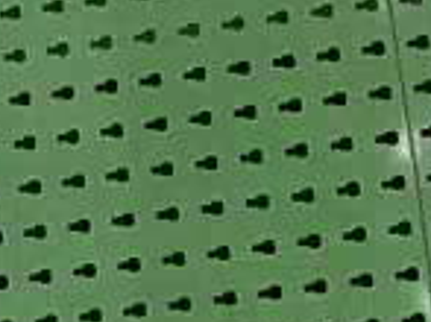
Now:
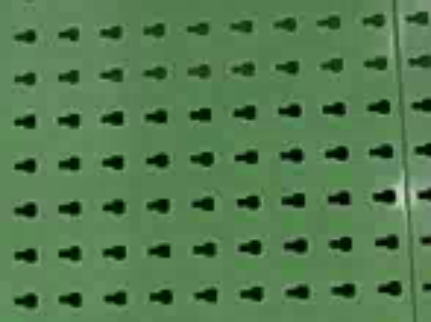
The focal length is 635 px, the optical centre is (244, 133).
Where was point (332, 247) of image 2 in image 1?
[339, 193]
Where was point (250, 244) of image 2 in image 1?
[257, 198]
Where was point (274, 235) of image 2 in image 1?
[280, 187]
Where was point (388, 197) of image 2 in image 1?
[391, 138]
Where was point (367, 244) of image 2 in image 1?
[374, 187]
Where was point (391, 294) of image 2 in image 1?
[402, 234]
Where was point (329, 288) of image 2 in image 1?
[340, 234]
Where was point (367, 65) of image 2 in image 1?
[358, 8]
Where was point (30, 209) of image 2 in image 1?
[34, 186]
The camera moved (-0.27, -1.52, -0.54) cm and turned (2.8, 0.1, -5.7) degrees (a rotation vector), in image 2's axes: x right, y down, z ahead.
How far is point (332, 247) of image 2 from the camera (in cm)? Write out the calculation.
Same point in image 1: (339, 193)
Lens distortion: small
Corrected for the turn = (339, 193) rotated by (-2.8, -0.1, 5.7) degrees = (330, 234)
Disparity in y = 234 - 247 = -13 px
Pixels from centre = 234 - 133 = 101 px
Depth = (focal length * move down - pixels from centre * move ahead) / disparity = (635 * (-1.52) - 101 * (-0.54)) / (-13) = (-965.2 - (-54.54)) / (-13) = -910.66 / (-13) = 70.1 cm
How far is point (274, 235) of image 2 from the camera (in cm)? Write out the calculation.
Same point in image 1: (280, 187)
Lens distortion: small
Corrected for the turn = (280, 187) rotated by (-2.8, -0.1, 5.7) degrees = (272, 222)
Disparity in y = 222 - 235 = -13 px
Pixels from centre = 222 - 133 = 89 px
Depth = (focal length * move down - pixels from centre * move ahead) / disparity = (635 * (-1.52) - 89 * (-0.54)) / (-13) = (-965.2 - (-48.06)) / (-13) = -917.14 / (-13) = 70.5 cm
